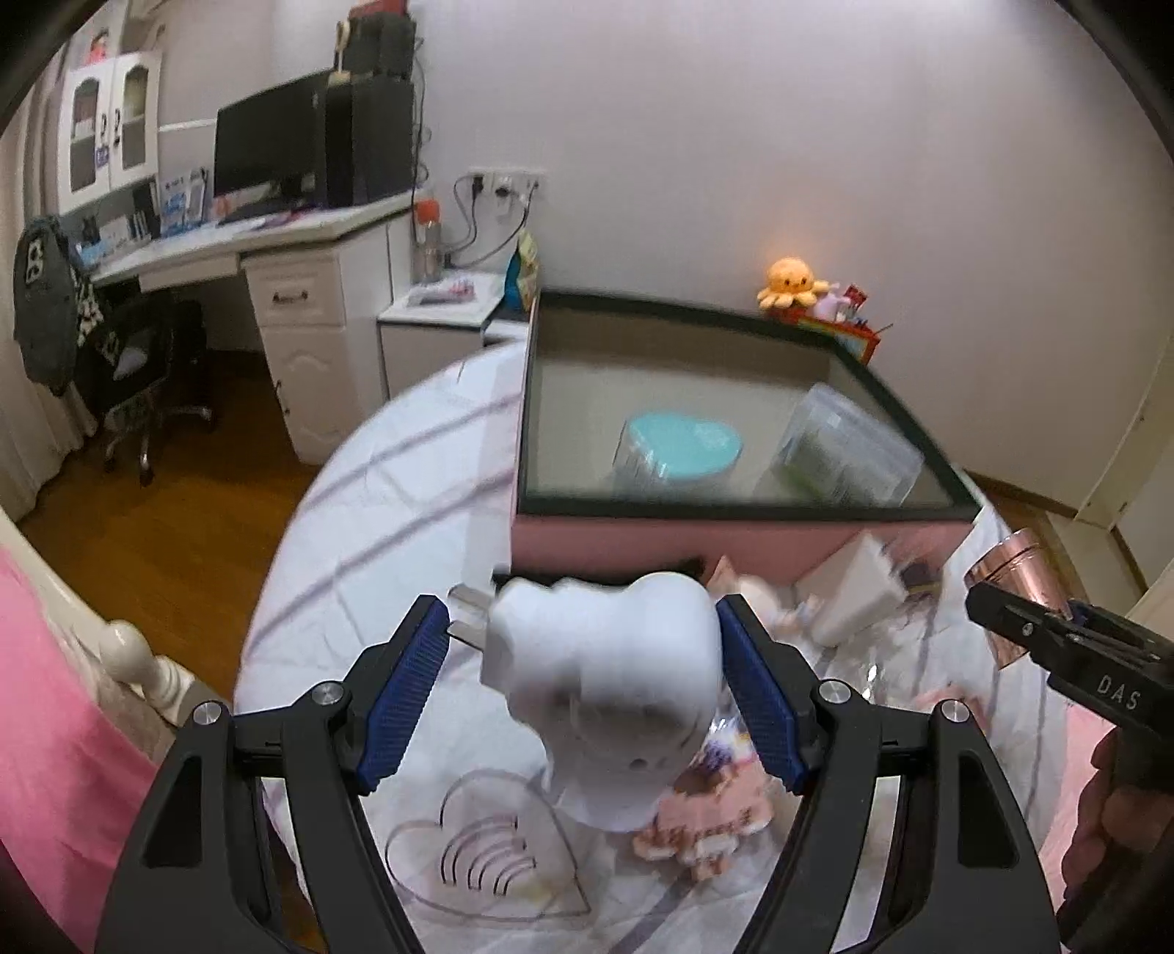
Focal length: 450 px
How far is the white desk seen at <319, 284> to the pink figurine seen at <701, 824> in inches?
roughly 44.0 in
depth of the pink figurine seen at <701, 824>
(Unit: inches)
roughly 4.4 in
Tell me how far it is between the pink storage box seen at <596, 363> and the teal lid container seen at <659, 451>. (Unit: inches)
roughly 6.3 in
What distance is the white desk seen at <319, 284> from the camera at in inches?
roughly 33.2 in
